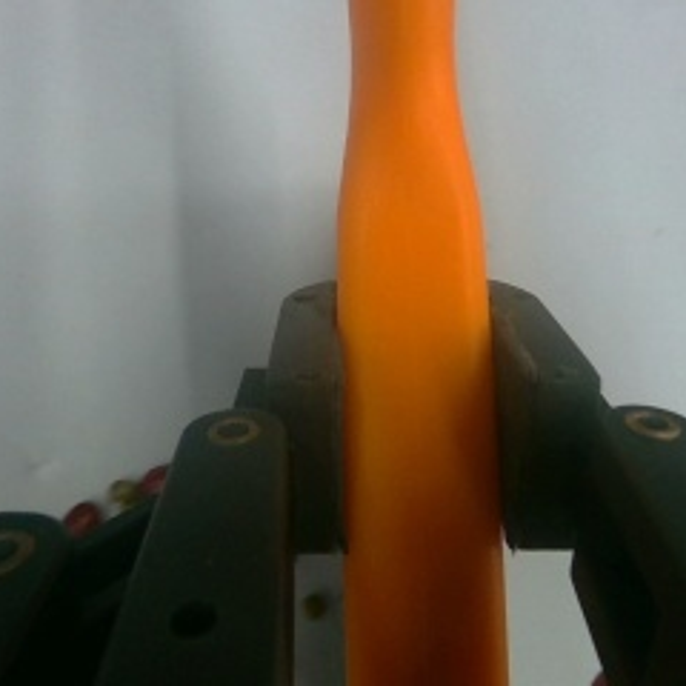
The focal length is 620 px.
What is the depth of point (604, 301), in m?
0.189
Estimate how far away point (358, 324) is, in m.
0.084
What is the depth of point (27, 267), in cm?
12.3
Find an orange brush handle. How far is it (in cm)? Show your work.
Pixel: (424, 544)
Opposite edges: (345, 344), (491, 341)
Span in pixels = √((491 - 345)² + (344 - 341)²) = 146 px
Actual span ≈ 2.0 cm
Distance = focal length × actual span / span in pixels = 620 × 2.0 / 146 = 8.5 cm
